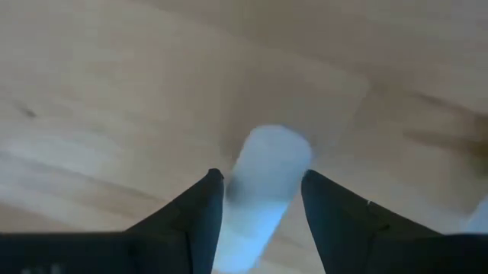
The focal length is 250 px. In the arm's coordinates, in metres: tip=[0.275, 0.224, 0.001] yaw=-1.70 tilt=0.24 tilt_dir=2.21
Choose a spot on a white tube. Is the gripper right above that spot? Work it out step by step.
White tube: at (246, 200)
Spot straight below the gripper: (267, 178)
Offset right in the image ≈ -0.009 m
Offset up in the image ≈ -0.014 m
Image right, in the arm's axes = (cos(yaw), sin(yaw)) = (cos(-1.70), sin(-1.70)) = (-0.129, -0.992)
Image up, in the arm's axes = (-sin(yaw), cos(yaw)) = (0.992, -0.129)
Move = offset right * image right + offset up * image up = -0.009 * (-0.129, -0.992) + (-0.014) * (0.992, -0.129) = (-0.013, 0.011) m
New position = tip + move = (0.275, 0.224) + (-0.013, 0.011) = (0.262, 0.235) m
Distance to move = sqrt((-0.013)^2 + 0.011^2) = 0.017 m
Lined up (within 0.02 m)? 0.017 < 0.02, so yes
